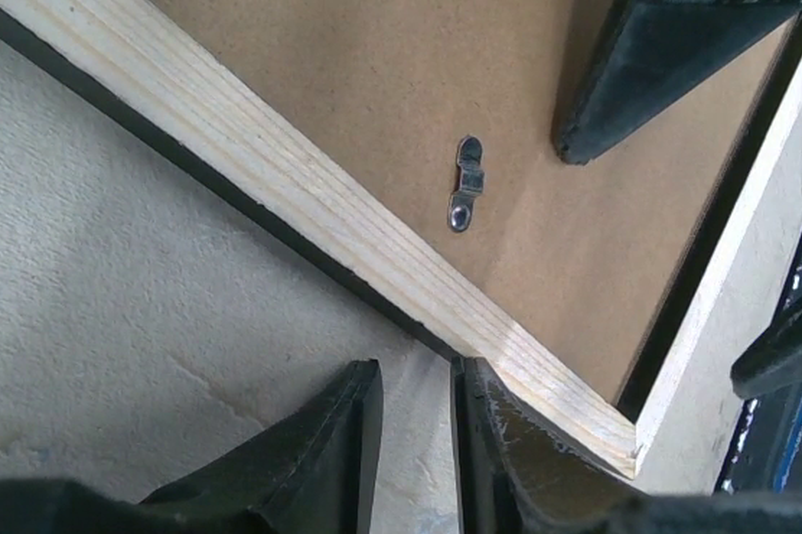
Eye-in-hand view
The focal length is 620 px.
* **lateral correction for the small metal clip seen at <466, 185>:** right
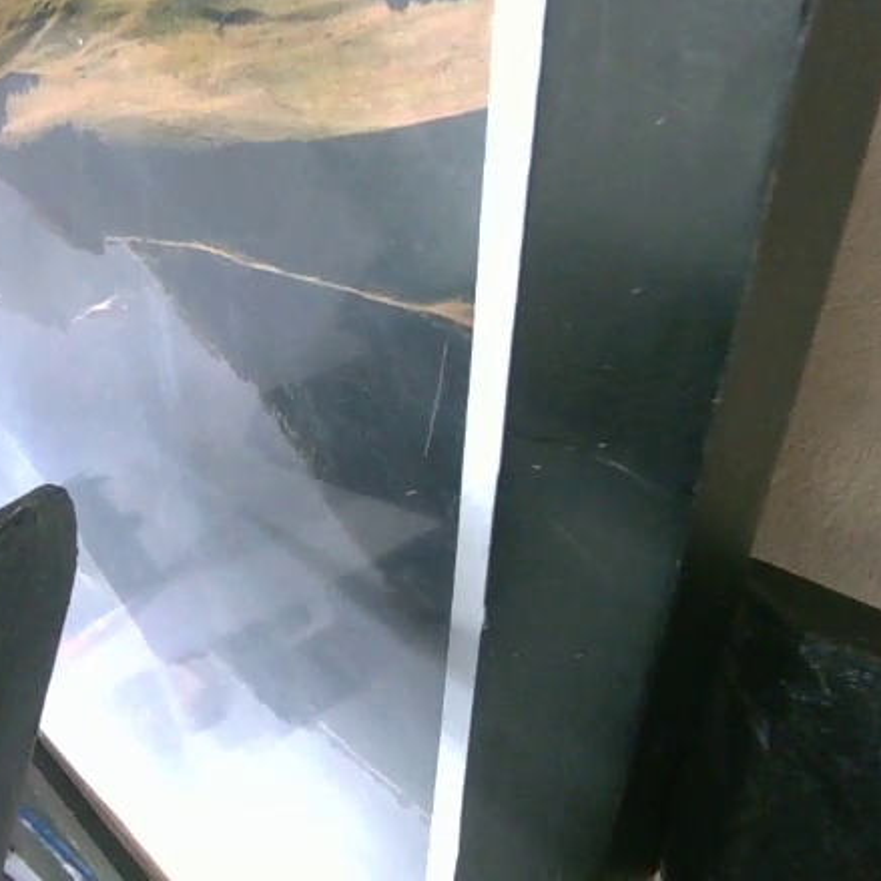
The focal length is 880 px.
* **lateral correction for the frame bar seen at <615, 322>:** right
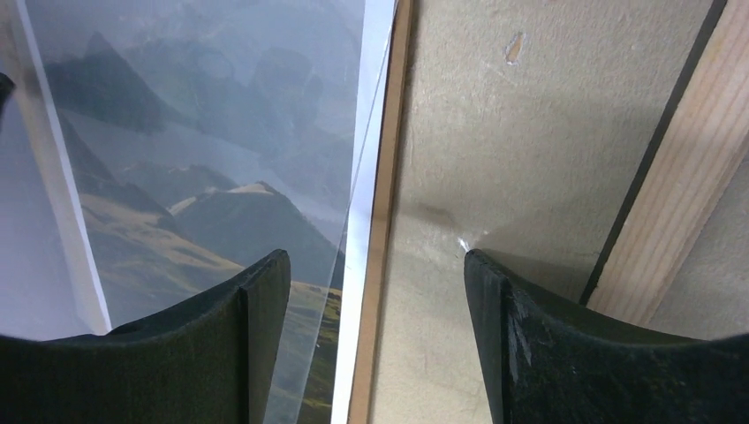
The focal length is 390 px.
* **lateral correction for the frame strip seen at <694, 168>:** right
